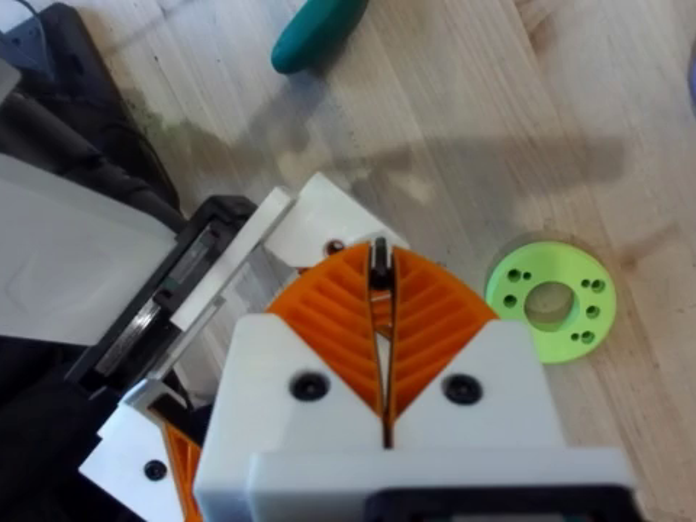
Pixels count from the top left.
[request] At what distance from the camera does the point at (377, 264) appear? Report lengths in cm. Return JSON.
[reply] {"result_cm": 16.6}
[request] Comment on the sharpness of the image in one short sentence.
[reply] The image is somewhat soft and lacks fine detail.
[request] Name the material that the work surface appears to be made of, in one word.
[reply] Wood
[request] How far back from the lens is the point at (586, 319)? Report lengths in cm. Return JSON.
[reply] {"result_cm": 36.7}
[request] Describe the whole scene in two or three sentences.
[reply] A gripper with white and orange fingers reaches over a pale tabletop, with a second white and orange mechanism beside it on the left. A bright green ring with several small holes lies to the right, and part of a teal object is visible at the top. Black equipment and a cable fill the left side.
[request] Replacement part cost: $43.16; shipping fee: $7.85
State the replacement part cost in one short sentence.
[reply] The replacement part costs $43.16.
